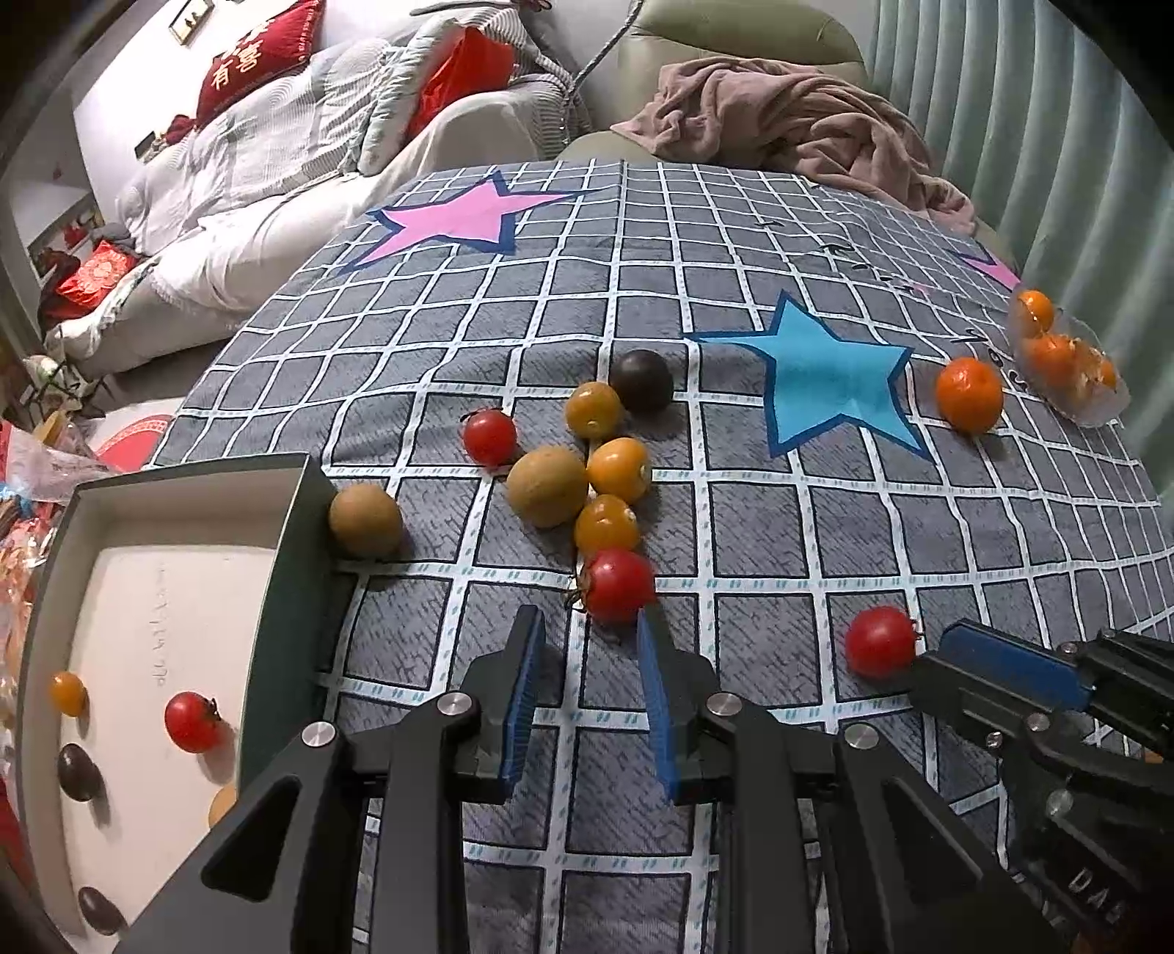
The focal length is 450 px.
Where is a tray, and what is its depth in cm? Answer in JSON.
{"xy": [293, 529], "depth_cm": 11.8}
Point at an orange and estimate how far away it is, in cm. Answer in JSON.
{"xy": [968, 392], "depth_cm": 15.6}
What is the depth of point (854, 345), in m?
0.201
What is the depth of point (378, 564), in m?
0.146
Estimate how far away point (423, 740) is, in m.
0.068
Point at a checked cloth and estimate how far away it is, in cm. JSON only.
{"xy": [807, 514], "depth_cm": 15.1}
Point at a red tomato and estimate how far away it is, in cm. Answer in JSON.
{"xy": [618, 585], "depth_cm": 12.2}
